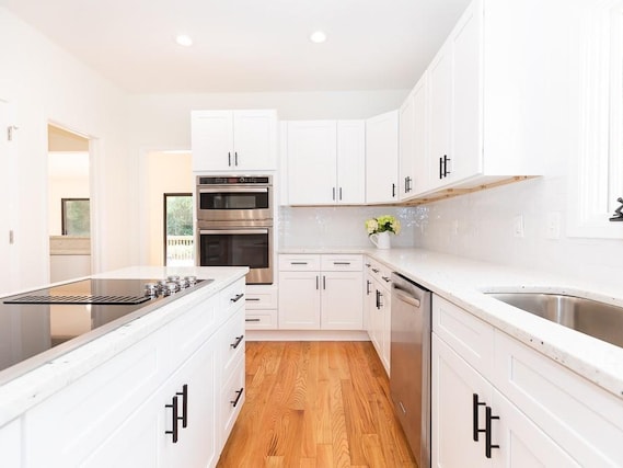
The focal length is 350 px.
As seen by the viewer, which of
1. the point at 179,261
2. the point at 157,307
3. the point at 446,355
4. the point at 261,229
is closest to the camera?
the point at 157,307

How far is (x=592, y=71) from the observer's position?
1.45 m

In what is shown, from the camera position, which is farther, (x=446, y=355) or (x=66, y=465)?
(x=446, y=355)

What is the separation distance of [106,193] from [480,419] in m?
4.03

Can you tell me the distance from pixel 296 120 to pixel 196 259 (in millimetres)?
1907

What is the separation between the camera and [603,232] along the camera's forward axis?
1.34 m

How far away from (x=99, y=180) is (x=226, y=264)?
1680mm

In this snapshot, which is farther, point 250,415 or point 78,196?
point 78,196

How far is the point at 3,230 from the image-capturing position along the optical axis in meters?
2.58

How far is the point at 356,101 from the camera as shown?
13.2 feet

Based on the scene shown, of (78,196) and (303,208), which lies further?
(78,196)

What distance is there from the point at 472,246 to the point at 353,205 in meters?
1.63

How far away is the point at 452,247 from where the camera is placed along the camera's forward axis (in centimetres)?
283

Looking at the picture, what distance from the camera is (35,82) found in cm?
287

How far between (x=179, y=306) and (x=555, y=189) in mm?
1700

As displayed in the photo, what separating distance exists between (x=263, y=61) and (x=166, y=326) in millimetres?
2972

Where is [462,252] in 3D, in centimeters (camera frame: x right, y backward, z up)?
(114, -261, -14)

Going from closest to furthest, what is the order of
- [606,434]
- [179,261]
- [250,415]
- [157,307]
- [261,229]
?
[606,434] → [157,307] → [250,415] → [261,229] → [179,261]

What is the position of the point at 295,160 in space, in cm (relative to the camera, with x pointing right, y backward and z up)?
(-17, -363, 77)

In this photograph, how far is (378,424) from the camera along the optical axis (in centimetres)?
200

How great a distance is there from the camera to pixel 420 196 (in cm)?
282

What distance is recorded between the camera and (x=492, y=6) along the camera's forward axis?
63.1 inches

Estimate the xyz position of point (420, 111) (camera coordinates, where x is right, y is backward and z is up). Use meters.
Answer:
(0.79, -2.51, 0.89)
